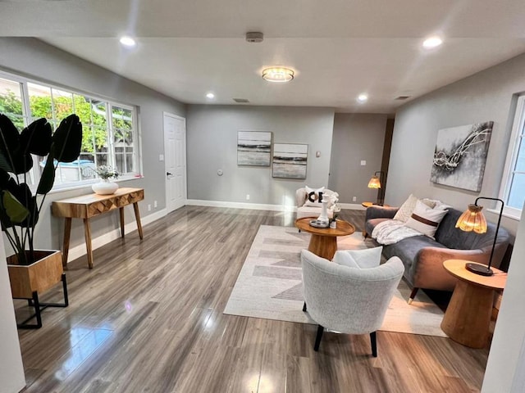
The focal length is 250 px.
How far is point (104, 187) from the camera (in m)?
3.371
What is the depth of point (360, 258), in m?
1.965
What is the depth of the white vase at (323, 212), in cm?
326.0
